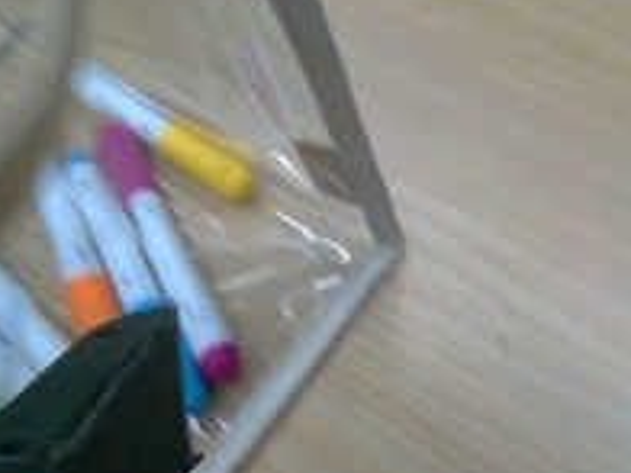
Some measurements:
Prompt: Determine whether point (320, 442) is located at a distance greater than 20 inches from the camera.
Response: no

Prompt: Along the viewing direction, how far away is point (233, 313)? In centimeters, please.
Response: It's about 26.9 centimeters away.

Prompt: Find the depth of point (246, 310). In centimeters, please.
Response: About 26.8 centimeters from the camera.

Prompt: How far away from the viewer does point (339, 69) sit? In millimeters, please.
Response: About 195 millimeters from the camera.

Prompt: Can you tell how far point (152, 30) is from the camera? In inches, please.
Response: 14.3 inches.

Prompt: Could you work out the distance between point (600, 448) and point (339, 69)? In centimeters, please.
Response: roughly 14.5 centimeters

